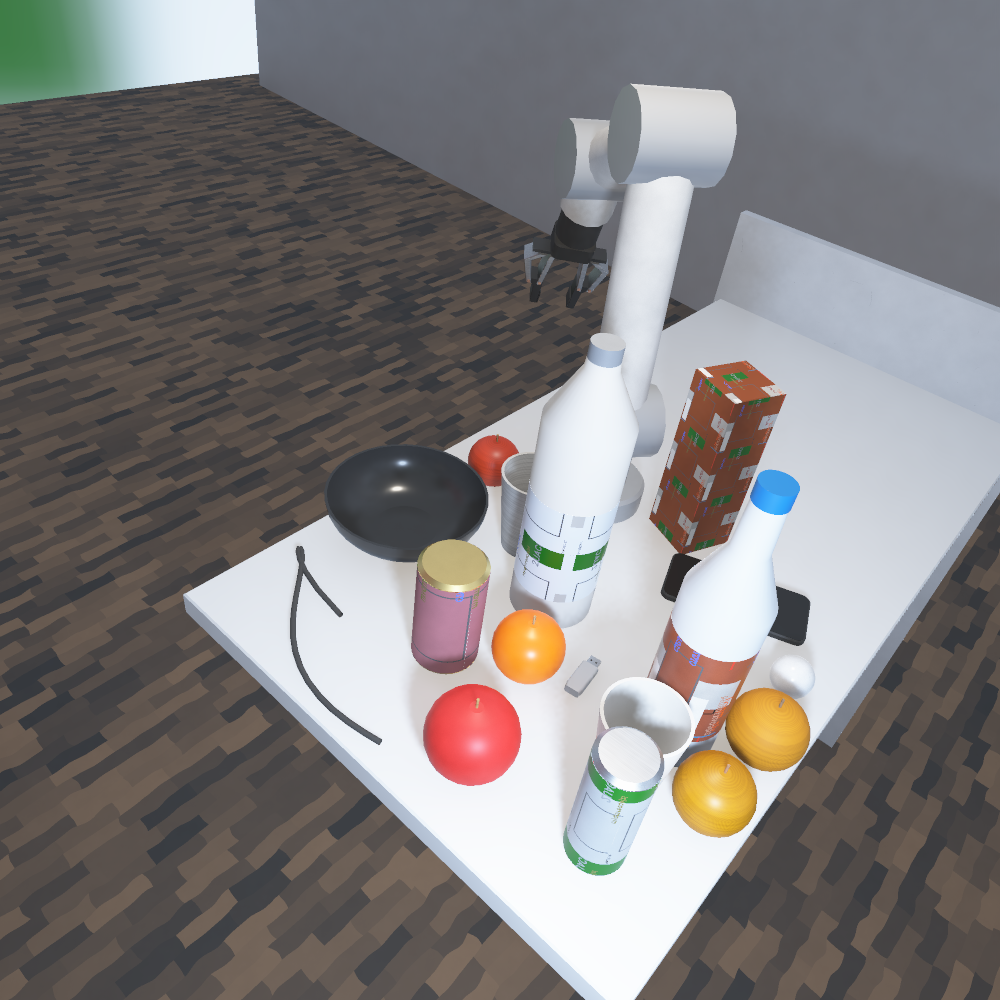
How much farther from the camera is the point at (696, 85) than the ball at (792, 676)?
218.7 centimetres.
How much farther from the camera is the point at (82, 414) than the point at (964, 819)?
67.1 centimetres.
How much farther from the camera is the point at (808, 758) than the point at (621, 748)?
116.7 centimetres.
